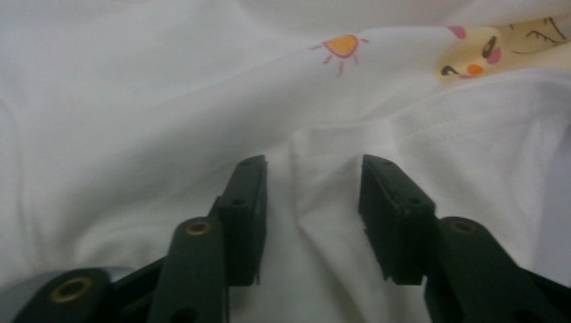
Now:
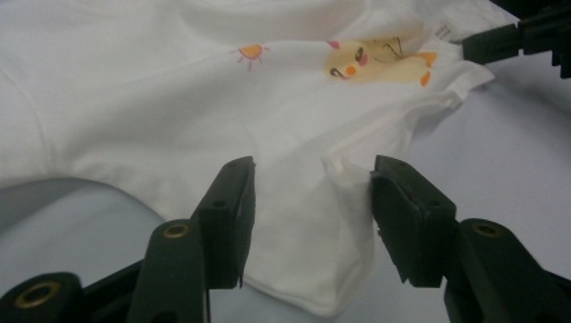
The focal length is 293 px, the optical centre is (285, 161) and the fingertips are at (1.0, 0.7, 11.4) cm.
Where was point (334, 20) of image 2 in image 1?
out of view
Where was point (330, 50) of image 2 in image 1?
[452, 40]
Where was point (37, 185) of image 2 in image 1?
[21, 284]
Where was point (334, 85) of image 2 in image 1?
[448, 87]
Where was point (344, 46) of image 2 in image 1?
[471, 34]
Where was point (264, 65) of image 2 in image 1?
[360, 66]
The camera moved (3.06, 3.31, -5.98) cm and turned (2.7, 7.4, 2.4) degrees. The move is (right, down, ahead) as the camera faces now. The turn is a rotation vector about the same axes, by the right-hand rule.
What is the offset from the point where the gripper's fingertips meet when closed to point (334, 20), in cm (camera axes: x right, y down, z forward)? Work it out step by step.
In image 1: out of view, so can't triangulate
Depth: about 23.6 cm
Right of the camera = (x - centre x) * depth / focal length = (334 - 285) * 23.6 / 293 = 3.9 cm
Down from the camera = (y - centre y) * depth / focal length = (20 - 161) * 23.6 / 293 = -11.4 cm
Offset = (right, down, depth) - fingertips = (3.9, -11.4, 23.6) - (1.0, 0.7, 11.4) = (2.9, -12.1, 12.2) cm
Between the fingers? no
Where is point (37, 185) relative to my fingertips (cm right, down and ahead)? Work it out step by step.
In image 1: (21, 284)
Lens distortion: small
Without the rotation = (21, 284) rotated by (-2.7, -7.4, -2.4) degrees = (-58, 334)
Disparity in y = 334 - 185 = 149 px
Pixels from centre = 334 - 161 = 173 px
Depth = (focal length * move down - pixels from centre * move ahead) / disparity = (293 * 3.31 - 173 * (-5.98)) / 149 = (969.83 - (-1034.54)) / 149 = 2004.37 / 149 = 13.5 cm
Right of the camera: about -11.6 cm
Down from the camera: about 1.1 cm
Offset = (right, down, depth) - fingertips = (-11.6, 1.1, 13.5) - (1.0, 0.7, 11.4) = (-12.6, 0.4, 2.1) cm
Between the fingers? no
